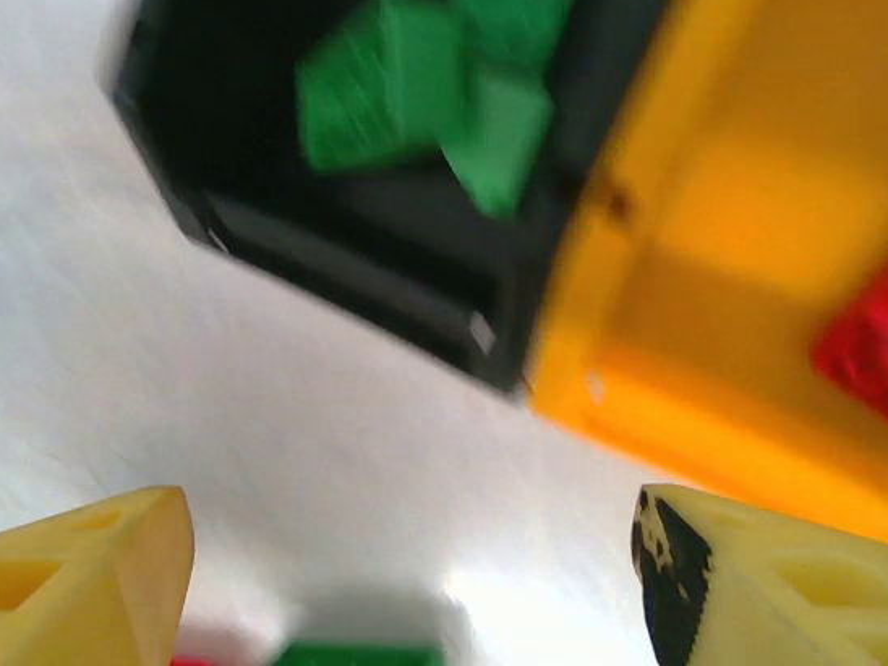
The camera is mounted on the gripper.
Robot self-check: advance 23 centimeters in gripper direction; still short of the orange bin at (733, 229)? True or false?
false
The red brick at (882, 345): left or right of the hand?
right
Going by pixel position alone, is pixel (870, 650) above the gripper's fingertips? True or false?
false
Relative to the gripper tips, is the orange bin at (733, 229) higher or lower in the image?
higher
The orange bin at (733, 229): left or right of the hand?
right
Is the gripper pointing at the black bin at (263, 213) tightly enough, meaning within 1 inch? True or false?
false
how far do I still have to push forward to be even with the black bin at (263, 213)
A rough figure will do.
4 inches
